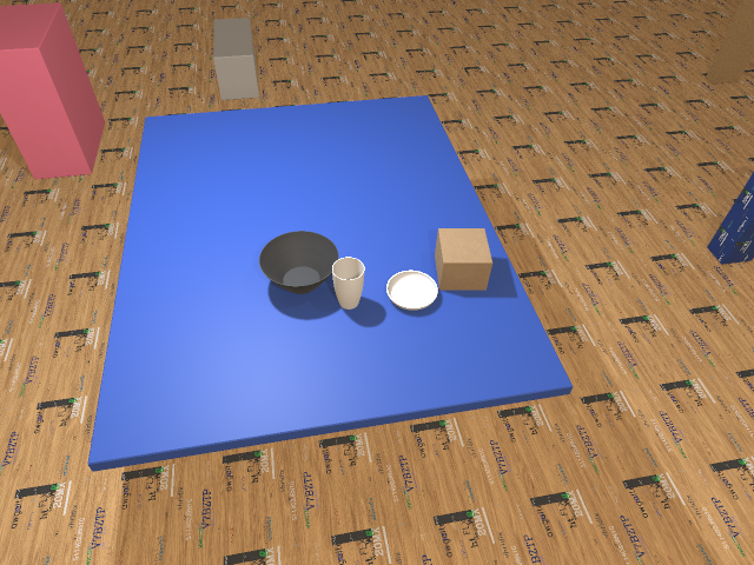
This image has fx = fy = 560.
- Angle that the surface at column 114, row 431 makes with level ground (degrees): 0
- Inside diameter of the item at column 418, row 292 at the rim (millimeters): 103
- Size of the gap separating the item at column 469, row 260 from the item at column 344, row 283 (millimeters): 165
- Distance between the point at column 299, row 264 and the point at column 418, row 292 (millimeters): 270
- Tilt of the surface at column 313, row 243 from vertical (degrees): 30
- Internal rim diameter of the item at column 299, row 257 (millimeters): 162
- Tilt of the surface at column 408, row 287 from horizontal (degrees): 0
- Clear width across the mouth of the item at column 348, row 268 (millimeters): 62
